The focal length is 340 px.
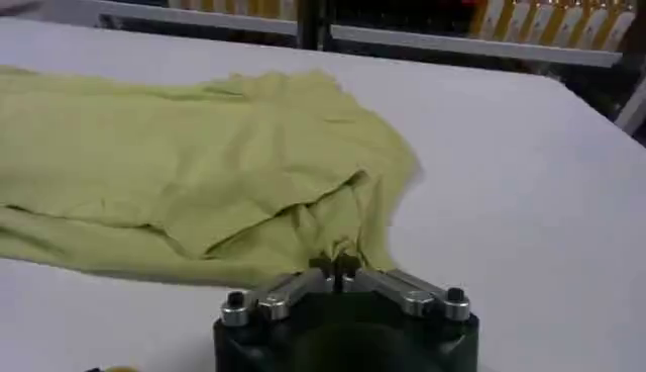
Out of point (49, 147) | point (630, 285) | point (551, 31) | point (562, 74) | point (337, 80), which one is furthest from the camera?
point (562, 74)

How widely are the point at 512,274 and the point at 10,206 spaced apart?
39.3 cm

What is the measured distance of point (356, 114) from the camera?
1.355 feet

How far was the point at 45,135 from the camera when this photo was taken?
33.2cm

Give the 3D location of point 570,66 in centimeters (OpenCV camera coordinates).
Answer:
(86.0, -44.5, 116.7)

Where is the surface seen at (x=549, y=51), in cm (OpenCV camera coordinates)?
(67.1, -42.6, 99.9)

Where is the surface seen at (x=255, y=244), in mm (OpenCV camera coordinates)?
(-54, 38, 251)

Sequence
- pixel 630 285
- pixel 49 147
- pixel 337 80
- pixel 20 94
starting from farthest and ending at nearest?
pixel 337 80
pixel 20 94
pixel 49 147
pixel 630 285

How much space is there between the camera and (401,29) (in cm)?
102.1

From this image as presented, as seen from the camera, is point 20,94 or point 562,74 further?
point 562,74

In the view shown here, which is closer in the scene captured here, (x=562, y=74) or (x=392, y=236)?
(x=392, y=236)

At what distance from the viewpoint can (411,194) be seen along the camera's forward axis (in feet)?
1.03

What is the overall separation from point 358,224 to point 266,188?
8.5 cm

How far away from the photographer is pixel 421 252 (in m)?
0.26

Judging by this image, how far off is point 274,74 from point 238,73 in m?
0.06

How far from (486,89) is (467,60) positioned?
2.571ft

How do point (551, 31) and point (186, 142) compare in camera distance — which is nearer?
point (186, 142)

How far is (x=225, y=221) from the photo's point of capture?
262mm

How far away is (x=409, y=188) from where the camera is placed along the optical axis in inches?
12.60

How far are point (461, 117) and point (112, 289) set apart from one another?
0.43 m

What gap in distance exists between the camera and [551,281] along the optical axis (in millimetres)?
246

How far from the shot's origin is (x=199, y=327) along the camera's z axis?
7.69 inches

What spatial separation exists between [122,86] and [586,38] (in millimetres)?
1240
